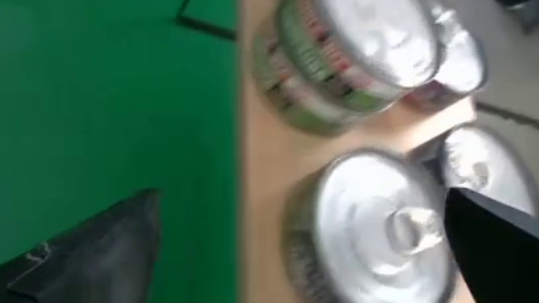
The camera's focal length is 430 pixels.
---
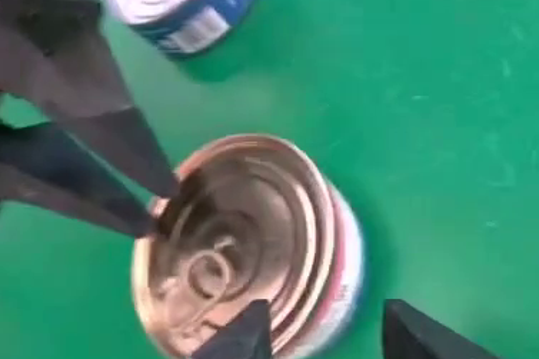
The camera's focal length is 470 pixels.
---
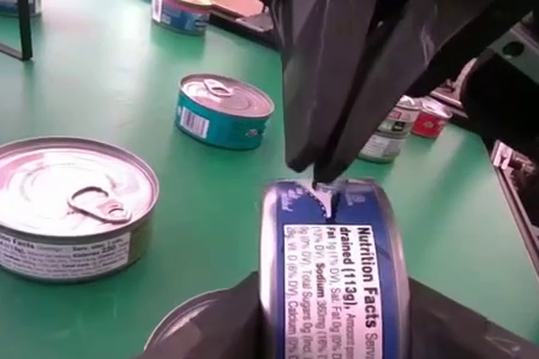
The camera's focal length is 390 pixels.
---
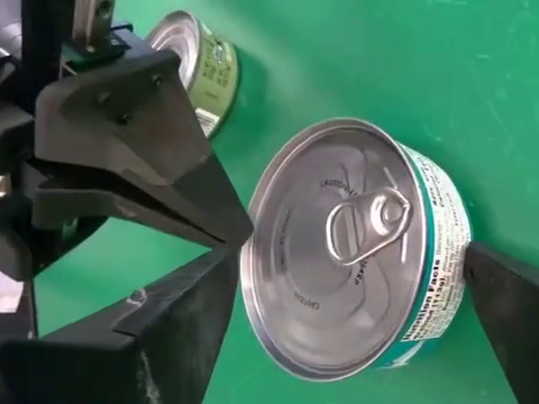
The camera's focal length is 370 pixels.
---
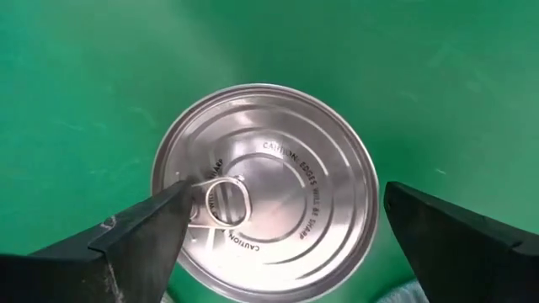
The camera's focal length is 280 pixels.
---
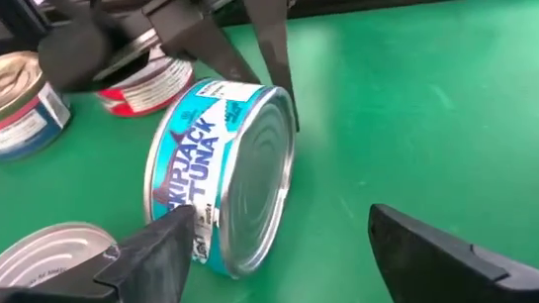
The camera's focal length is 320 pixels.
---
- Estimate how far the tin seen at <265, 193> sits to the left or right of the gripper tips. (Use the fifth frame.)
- About 1.2 centimeters to the left, I think.
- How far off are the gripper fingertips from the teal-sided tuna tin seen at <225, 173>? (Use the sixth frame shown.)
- Looks like 2.7 centimeters.
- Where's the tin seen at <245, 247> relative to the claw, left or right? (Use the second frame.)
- My answer: left.
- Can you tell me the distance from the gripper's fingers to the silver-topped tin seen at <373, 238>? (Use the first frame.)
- 9.6 centimeters away.
